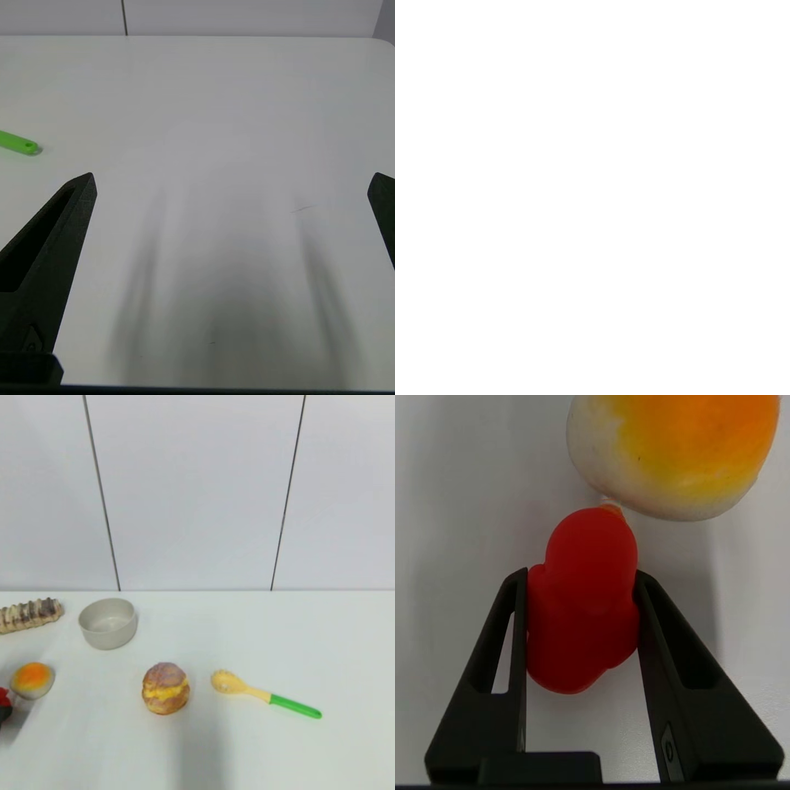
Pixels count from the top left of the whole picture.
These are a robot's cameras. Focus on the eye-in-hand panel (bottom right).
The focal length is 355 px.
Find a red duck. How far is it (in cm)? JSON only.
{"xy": [582, 598], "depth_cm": 9.4}
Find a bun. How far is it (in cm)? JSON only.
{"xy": [673, 452], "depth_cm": 9.5}
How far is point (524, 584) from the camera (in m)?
0.106
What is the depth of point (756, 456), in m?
0.098
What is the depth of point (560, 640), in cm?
10.0
